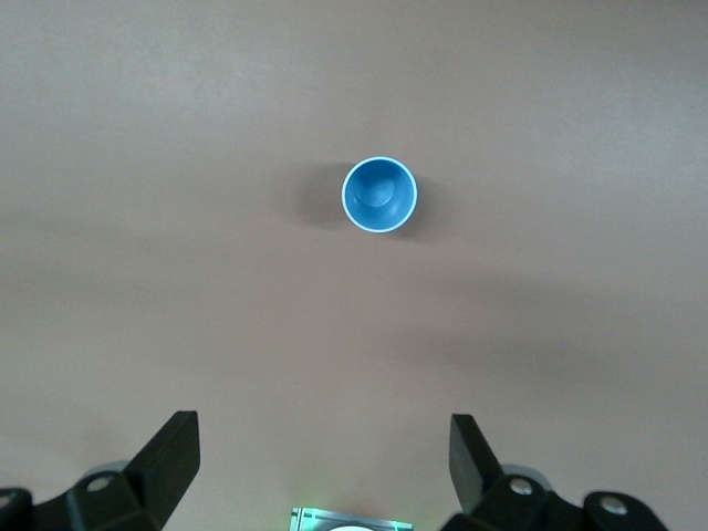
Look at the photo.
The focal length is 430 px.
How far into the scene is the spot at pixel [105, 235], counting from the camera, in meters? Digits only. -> 0.567
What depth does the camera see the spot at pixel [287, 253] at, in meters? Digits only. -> 0.568
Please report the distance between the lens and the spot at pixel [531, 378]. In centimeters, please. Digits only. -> 59.7
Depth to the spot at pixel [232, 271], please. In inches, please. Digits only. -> 22.6
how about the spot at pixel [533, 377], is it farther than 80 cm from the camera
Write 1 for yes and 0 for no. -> 0
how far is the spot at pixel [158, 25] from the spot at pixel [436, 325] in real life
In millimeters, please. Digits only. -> 508
